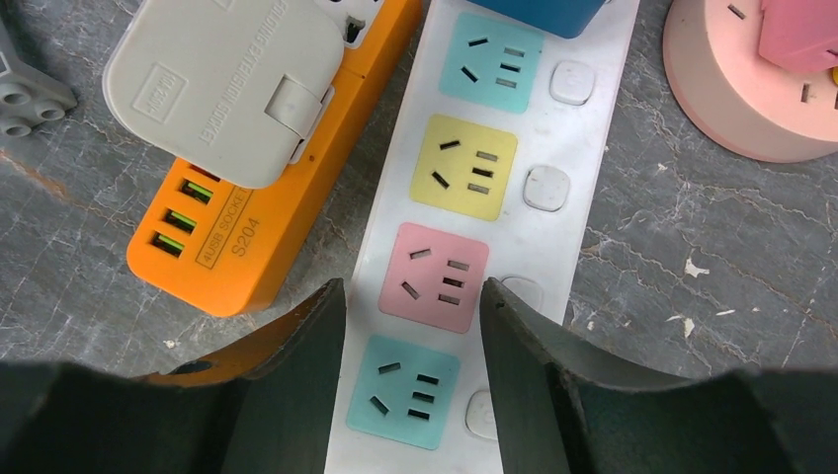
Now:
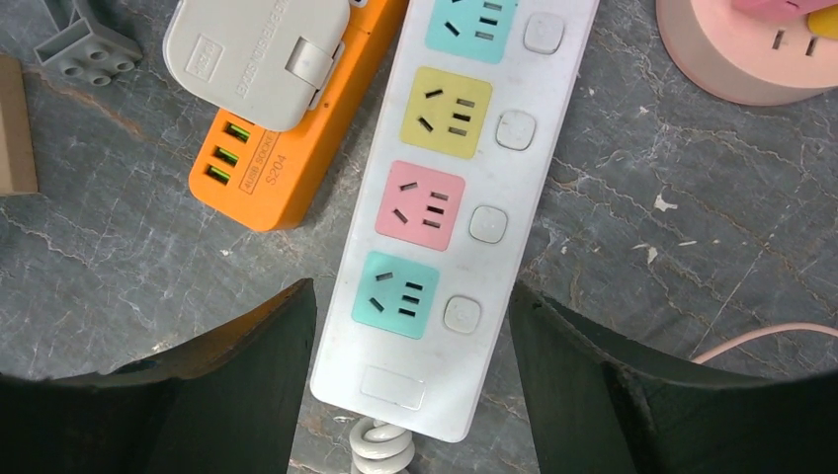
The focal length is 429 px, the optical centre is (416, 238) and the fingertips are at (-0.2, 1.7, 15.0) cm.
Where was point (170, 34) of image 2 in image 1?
[114, 60]
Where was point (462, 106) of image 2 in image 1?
[483, 159]
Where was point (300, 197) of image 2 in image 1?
[275, 270]
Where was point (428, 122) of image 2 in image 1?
[443, 178]
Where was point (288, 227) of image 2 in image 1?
[255, 309]
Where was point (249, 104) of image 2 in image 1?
[216, 153]
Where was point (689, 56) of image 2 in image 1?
[708, 111]
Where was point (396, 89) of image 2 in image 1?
[405, 139]
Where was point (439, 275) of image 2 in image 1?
[459, 364]
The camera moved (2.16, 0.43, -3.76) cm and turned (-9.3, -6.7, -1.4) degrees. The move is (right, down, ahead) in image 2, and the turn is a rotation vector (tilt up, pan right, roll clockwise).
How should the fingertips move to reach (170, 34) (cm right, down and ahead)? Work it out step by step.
In image 1: (114, 60)
Lens distortion: small
Corrected for the turn = (114, 60) rotated by (9.3, 6.7, 1.4) degrees = (168, -18)
Shift in y = -18 - 34 = -52 px
Pixels from centre = -18 - 238 = -256 px
Depth = (focal length · move down - pixels from centre · move ahead) / shift = (429 · 0.43 - (-256) · (-3.76)) / (-52) = (184.47 - 962.56) / (-52) = -778.09 / (-52) = 15.0 cm
Right of the camera ≈ -8.7 cm
Down from the camera ≈ -7.3 cm
From the fingertips = (right, down, depth) - fingertips = (-8.7, -7.3, 15.0) - (-0.2, 1.7, 15.0) = (-8.5, -9.0, 0.0) cm
Would the fingertips close on that exact spot? no
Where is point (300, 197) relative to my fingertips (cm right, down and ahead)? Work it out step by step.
In image 1: (275, 270)
Lens distortion: small
Corrected for the turn = (275, 270) rotated by (9.3, 6.7, 1.4) degrees = (329, 197)
Shift in x = 329 - 300 = 29 px
Pixels from centre = 329 - 416 = -87 px
Depth = (focal length · move right - pixels from centre · move ahead) / shift = (429 · 2.16 - (-87) · (-3.76)) / 29 = (926.64 - 327.12) / 29 = 599.52 / 29 = 20.7 cm
Right of the camera = (x - centre x) · depth / focal length = (300 - 416) · 20.7 / 429 = -5.6 cm
Down from the camera = (y - centre y) · depth / focal length = (197 - 238) · 20.7 / 429 = -2.0 cm
From the fingertips = (right, down, depth) - fingertips = (-5.6, -2.0, 20.7) - (-0.2, 1.7, 15.0) = (-5.4, -3.7, 5.7) cm
Would the fingertips close on that exact spot? no
